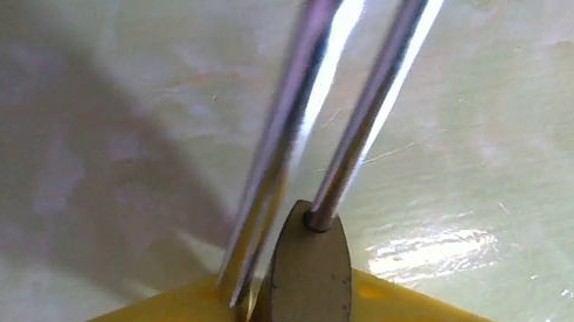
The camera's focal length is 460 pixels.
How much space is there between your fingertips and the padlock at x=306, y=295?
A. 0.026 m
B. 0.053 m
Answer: A. 0.026 m
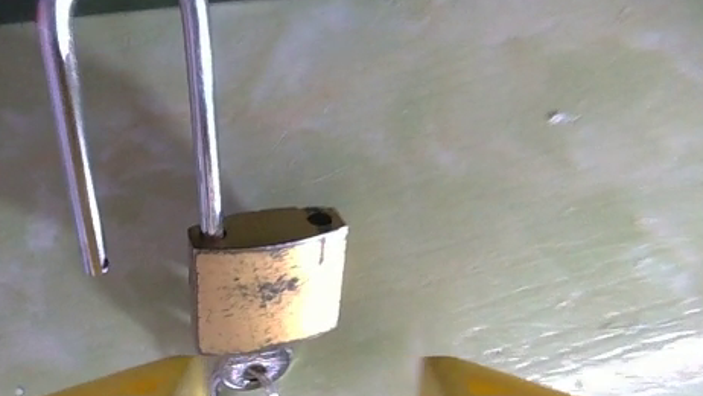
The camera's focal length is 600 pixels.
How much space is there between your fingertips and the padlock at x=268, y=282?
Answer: 0.020 m.
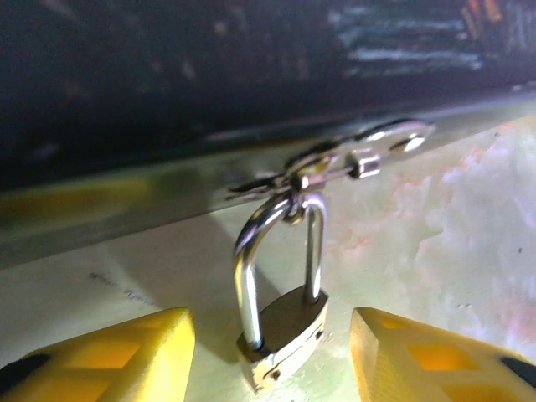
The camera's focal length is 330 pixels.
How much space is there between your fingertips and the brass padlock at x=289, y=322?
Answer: 0.008 m.
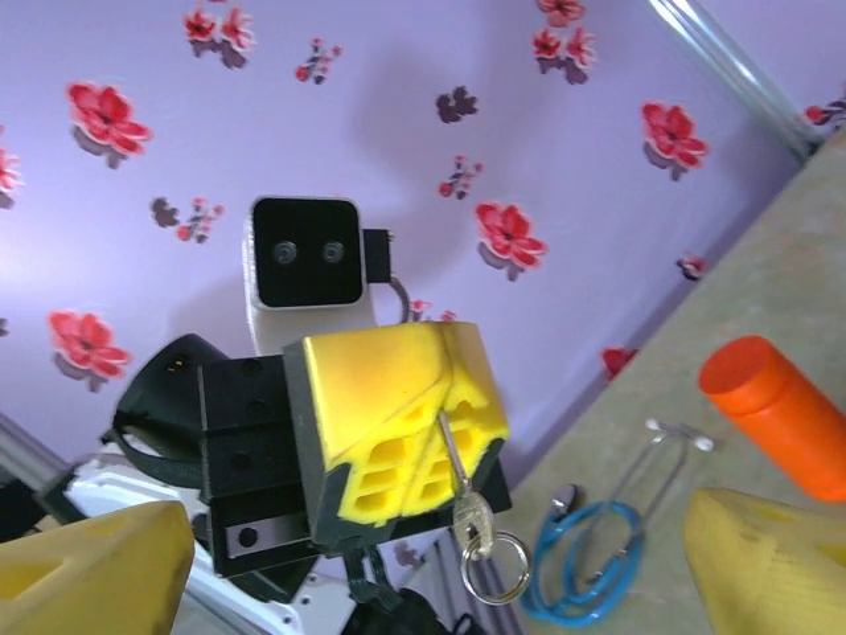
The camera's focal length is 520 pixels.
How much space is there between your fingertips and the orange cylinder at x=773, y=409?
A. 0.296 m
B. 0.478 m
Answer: A. 0.296 m
